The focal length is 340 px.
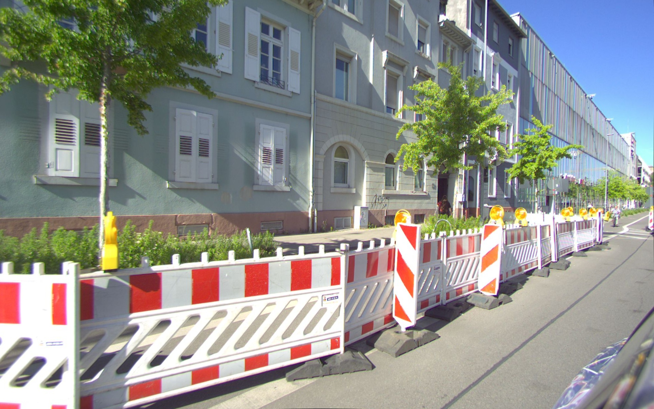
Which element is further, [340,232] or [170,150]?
[340,232]

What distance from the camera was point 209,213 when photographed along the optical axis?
33.3ft

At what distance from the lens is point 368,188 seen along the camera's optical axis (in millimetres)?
15213

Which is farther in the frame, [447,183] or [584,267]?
[447,183]

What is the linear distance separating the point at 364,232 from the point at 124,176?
8391 millimetres

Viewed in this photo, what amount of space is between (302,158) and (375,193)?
454 cm

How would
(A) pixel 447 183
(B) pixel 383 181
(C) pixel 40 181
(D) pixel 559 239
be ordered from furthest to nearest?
1. (A) pixel 447 183
2. (B) pixel 383 181
3. (D) pixel 559 239
4. (C) pixel 40 181

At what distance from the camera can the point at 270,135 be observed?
11.5 metres

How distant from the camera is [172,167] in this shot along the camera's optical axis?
9393 mm

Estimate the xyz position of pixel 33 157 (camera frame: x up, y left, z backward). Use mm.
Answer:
(898, 6292, -7351)

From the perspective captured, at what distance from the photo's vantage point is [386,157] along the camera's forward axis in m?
16.0

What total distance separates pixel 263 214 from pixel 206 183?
2212 mm

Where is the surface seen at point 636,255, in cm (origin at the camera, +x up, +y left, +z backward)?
(-156, -924, -994)

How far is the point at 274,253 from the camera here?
7544 millimetres

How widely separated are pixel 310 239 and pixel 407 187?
8.04m

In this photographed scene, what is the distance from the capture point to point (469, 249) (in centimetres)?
540

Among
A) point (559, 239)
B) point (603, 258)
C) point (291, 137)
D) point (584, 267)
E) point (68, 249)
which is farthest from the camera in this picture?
point (291, 137)

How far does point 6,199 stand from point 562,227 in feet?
43.2

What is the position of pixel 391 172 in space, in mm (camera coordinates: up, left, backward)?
(1341, -3390, -16759)

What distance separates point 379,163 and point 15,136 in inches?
495

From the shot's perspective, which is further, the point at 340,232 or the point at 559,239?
the point at 340,232

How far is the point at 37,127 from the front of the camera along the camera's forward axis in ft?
24.2

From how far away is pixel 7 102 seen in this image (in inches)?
278
